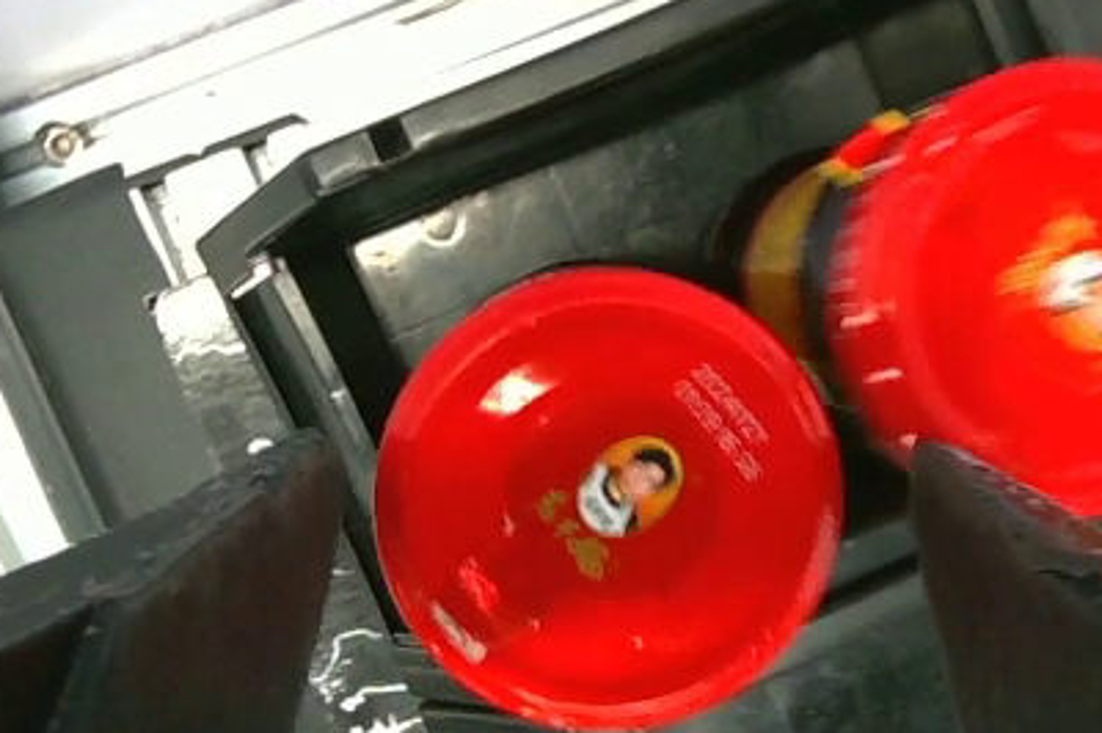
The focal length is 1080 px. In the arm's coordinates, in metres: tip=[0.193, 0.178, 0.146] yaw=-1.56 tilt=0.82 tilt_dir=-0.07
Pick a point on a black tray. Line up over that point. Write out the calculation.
Black tray: pixel (670, 152)
Going straight down, the gripper lands at: (632, 466)
Gap right in the picture ≈ 0.019 m
Gap up in the picture ≈ 0.058 m
Picture right, in the arm's axes = (cos(yaw), sin(yaw)) = (cos(-1.56), sin(-1.56)) = (0.011, -1.000)
Picture up, in the arm's axes = (-sin(yaw), cos(yaw)) = (1.000, 0.011)
Move = gap right × picture right + gap up × picture up = 0.019 × (0.011, -1.000) + 0.058 × (1.000, 0.011) = (0.058, -0.018) m
Target = tip + move = (0.193, 0.178) + (0.058, -0.018) = (0.251, 0.160) m
Length of the move = √(0.058² + (-0.018)²) = 0.061 m
Lined up to begin with (within 0.02 m)? 0.061 ≥ 0.02, so no
